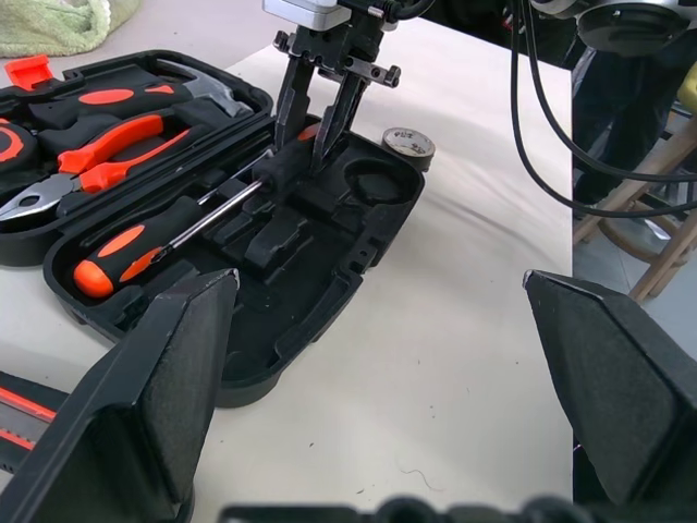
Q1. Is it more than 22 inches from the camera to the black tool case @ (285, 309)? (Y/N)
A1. N

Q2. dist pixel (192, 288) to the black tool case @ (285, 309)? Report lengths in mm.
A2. 154

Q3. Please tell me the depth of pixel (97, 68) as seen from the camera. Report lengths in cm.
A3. 34.5

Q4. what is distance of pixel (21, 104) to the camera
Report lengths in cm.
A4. 29.3

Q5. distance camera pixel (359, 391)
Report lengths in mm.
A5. 225

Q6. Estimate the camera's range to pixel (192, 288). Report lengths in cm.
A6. 8.3

